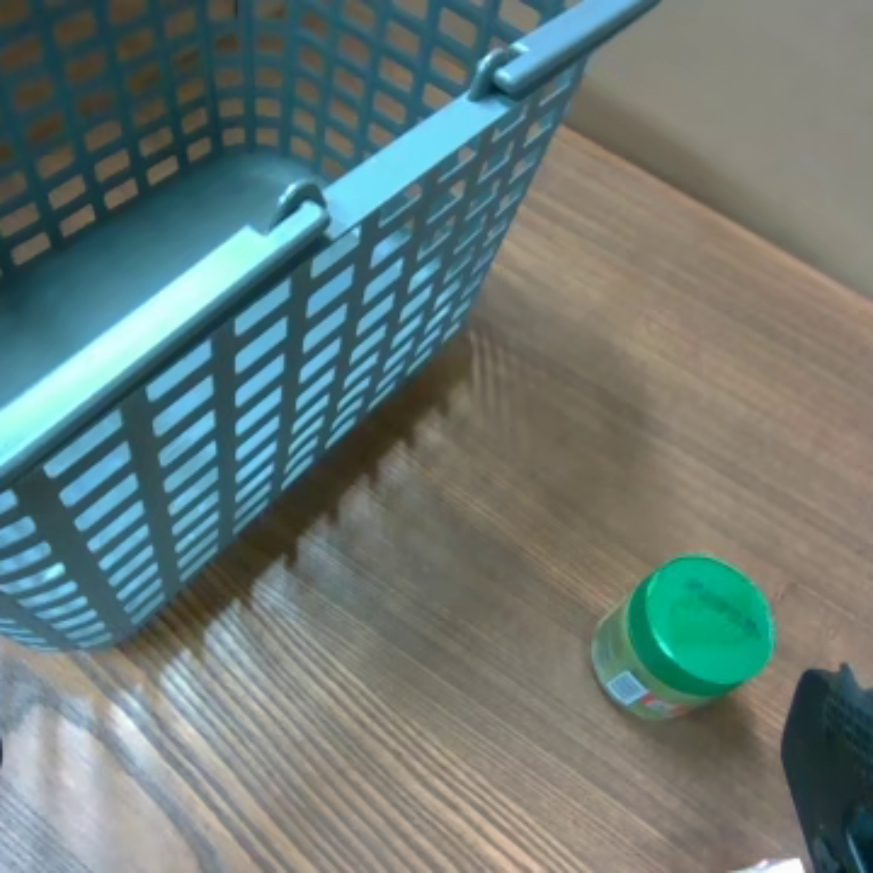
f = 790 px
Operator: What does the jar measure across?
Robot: It's about 6.2 cm across.
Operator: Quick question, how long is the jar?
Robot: 9.8 cm, roughly.
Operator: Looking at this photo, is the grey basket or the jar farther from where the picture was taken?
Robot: The grey basket is further away.
